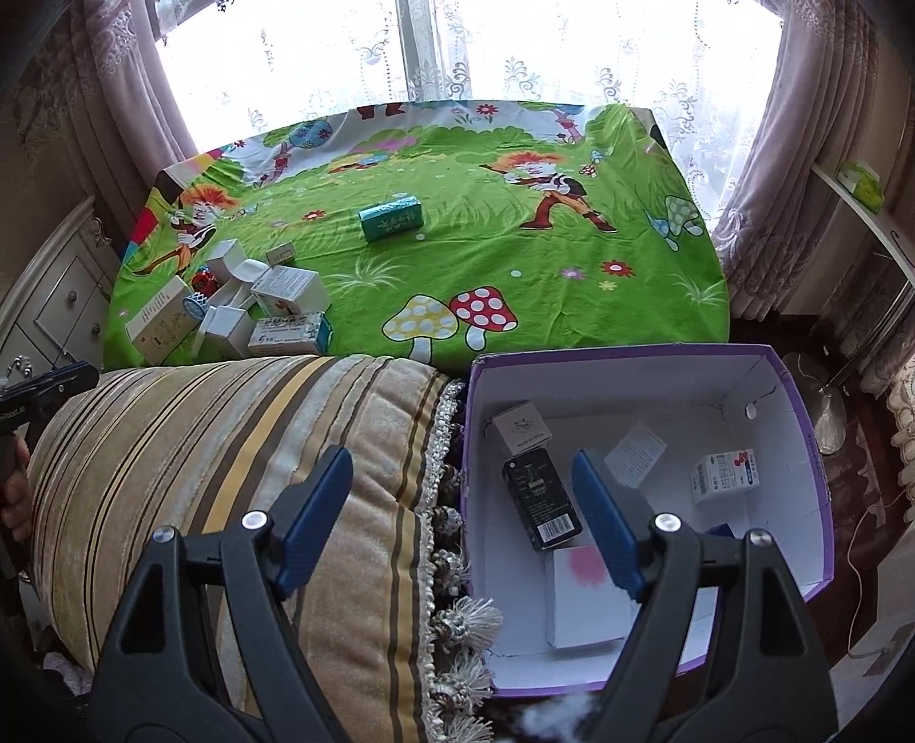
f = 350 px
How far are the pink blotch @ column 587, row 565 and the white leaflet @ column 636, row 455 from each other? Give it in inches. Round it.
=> 4
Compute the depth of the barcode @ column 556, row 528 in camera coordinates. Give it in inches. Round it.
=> 10
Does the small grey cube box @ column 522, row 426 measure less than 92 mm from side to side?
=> Yes.
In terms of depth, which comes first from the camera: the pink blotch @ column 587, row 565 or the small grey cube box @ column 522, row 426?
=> pink blotch
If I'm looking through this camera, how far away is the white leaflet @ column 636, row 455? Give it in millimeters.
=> 283
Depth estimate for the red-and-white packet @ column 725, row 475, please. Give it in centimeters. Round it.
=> 25
